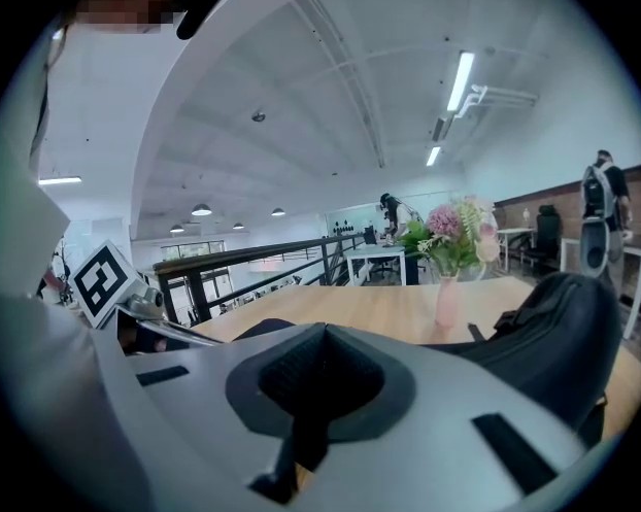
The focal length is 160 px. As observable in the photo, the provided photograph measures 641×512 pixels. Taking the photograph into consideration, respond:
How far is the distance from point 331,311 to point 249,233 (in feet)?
24.178

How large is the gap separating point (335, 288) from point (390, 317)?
0.368 m

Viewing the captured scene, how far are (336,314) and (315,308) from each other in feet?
0.336

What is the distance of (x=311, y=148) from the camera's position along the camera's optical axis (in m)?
3.854

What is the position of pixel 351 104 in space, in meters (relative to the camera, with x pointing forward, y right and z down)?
(2.291, 0.610, -3.032)

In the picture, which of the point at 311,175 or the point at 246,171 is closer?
the point at 246,171

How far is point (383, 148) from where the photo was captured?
3.712 m

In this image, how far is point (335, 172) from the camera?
210.44 inches

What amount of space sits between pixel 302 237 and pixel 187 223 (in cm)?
485.8

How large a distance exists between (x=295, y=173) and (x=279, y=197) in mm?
1701

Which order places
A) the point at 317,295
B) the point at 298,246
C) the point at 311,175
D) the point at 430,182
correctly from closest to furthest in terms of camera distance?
1. the point at 317,295
2. the point at 298,246
3. the point at 430,182
4. the point at 311,175

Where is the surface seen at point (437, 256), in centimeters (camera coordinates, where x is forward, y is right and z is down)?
(27.6, 24.2, 0.2)

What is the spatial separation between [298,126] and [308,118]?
0.319 m

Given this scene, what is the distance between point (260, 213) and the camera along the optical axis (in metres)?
6.695

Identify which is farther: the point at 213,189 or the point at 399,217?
the point at 213,189

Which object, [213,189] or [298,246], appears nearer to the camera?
[298,246]

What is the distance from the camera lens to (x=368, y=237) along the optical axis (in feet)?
11.030

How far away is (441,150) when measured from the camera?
2904 millimetres

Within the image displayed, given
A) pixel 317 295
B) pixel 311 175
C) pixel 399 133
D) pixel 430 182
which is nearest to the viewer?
pixel 317 295

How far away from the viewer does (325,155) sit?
4246mm

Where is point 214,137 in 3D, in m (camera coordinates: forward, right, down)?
(2.576, -2.417, -2.638)

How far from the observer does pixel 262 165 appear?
13.843 ft

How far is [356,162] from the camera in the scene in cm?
477.3
